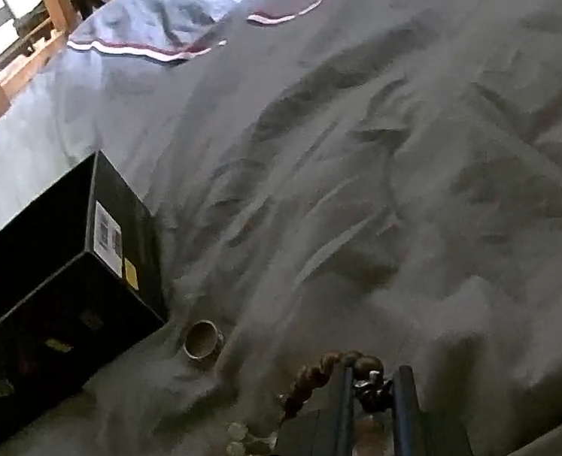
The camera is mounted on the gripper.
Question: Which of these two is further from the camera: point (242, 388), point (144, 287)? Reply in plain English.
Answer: Point (144, 287) sits farther back.

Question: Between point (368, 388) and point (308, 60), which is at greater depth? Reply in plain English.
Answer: I think point (308, 60).

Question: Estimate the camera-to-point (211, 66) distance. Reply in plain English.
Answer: Estimated at 44.9 cm.

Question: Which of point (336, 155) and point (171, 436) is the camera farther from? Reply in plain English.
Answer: Point (336, 155) is the farther one.

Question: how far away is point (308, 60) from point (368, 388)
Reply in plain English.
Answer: 29.2 cm

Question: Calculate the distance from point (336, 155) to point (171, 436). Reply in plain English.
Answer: About 15.7 cm.

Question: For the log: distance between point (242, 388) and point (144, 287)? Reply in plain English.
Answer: Close to 8.5 cm.

